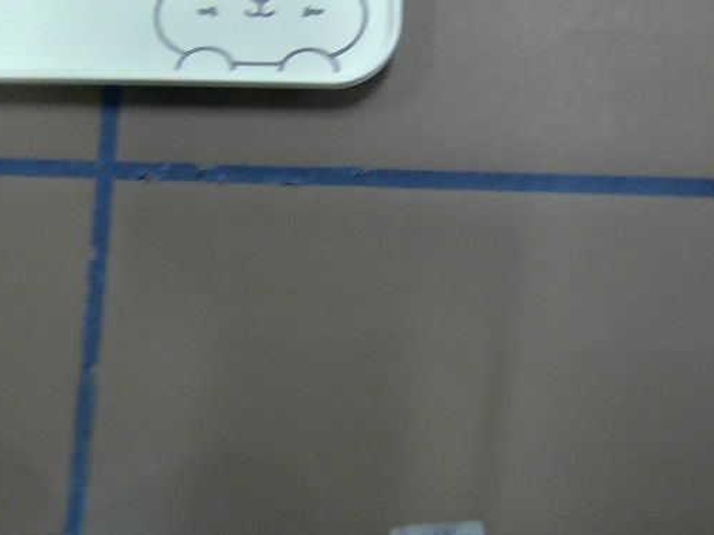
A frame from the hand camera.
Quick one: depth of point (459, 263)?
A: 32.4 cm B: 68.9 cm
A
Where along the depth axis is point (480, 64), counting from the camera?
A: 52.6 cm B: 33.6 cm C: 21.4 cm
B
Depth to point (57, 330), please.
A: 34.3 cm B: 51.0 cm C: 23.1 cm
A
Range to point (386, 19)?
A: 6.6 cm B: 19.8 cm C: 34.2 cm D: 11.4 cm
C
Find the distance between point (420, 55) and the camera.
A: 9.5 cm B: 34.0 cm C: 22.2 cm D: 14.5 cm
B
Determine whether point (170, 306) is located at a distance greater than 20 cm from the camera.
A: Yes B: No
A
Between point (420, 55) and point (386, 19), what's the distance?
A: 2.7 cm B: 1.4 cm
A
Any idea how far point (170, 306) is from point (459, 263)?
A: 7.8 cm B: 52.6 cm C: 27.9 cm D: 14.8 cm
D
